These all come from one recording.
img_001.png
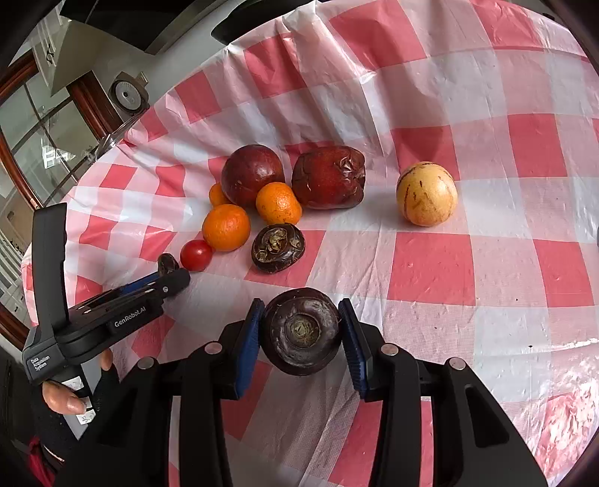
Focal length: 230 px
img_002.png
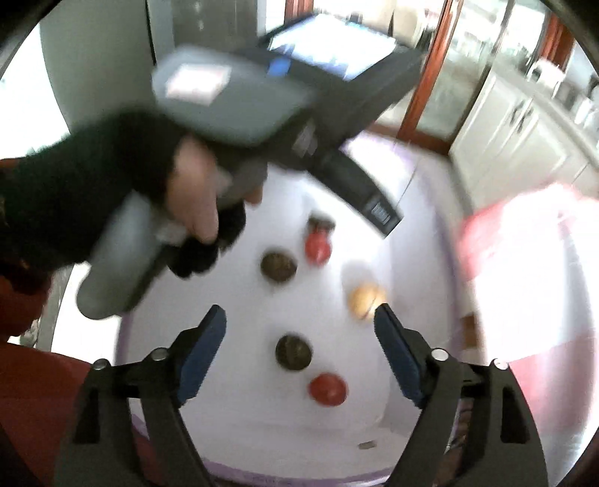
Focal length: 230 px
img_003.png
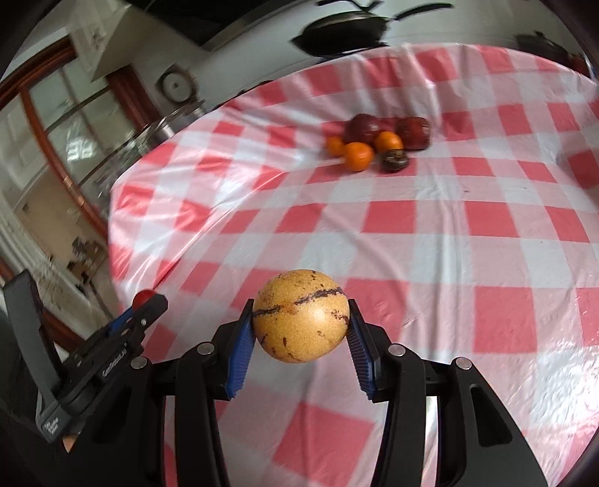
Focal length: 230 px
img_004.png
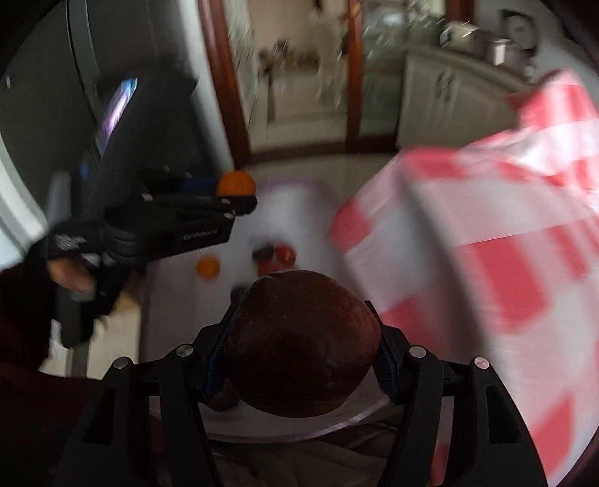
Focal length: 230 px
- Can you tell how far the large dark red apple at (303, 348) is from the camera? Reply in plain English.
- Relative to the camera, the large dark red apple at (303, 348) sits at a depth of 73 mm.
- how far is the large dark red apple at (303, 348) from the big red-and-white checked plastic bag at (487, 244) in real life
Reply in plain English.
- Going straight from the big red-and-white checked plastic bag at (487, 244) to the large dark red apple at (303, 348) covers 119 mm.
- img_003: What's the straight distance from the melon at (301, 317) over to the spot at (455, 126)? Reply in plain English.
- Straight-line distance, the melon at (301, 317) to the spot at (455, 126): 394 mm.
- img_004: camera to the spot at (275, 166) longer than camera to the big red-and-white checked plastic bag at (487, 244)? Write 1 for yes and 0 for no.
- 1
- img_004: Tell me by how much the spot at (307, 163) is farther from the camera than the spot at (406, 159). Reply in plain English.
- The distance from the camera to the spot at (307, 163) exceeds that to the spot at (406, 159) by 1233 mm.
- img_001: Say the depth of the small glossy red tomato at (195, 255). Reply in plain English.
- The camera is separated from the small glossy red tomato at (195, 255) by 199 mm.
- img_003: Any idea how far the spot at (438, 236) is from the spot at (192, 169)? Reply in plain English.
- As the crow flies, the spot at (438, 236) to the spot at (192, 169) is 378 mm.
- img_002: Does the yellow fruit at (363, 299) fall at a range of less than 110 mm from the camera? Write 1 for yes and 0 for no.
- 0
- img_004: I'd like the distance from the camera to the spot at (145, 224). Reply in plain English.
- The depth of the spot at (145, 224) is 102 mm.
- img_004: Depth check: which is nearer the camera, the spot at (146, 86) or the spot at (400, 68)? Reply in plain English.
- In the comparison between the spot at (146, 86) and the spot at (400, 68), the closer to the camera is the spot at (146, 86).
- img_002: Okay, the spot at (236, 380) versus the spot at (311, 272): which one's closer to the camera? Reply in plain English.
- Depth-wise, of the spot at (236, 380) and the spot at (311, 272), the nearer is the spot at (236, 380).
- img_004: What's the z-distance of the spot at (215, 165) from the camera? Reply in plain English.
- The spot at (215, 165) lies at roughly 1378 mm from the camera.
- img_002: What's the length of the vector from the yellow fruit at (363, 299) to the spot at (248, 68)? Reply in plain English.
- The spot at (248, 68) lies at a distance from the yellow fruit at (363, 299) of about 222 mm.
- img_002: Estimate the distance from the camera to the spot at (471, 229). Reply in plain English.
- The spot at (471, 229) has a depth from the camera of 116 mm.
